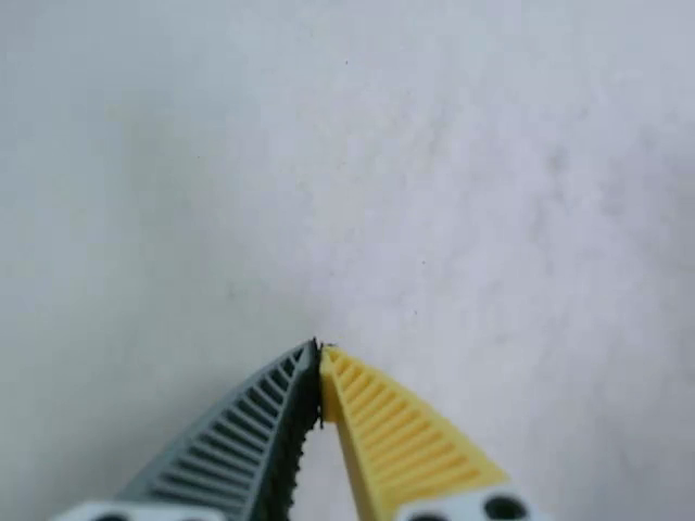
Taking depth into account, the surface at (30, 65) and the surface at (480, 342) are 20.3 centimetres apart.
The surface at (66, 416) sits 15.2 centimetres from the camera.
The surface at (373, 341) has a depth from the camera of 15.6 centimetres.
From the look of it, the surface at (652, 370) is 15.1 centimetres from the camera.
The estimated distance from the surface at (652, 370) to the surface at (373, 341) is 8.6 centimetres.
The surface at (41, 386) lies at a distance from the surface at (36, 73) of about 12.4 centimetres.
In this image, the depth of the surface at (480, 342) is roughly 15.5 centimetres.
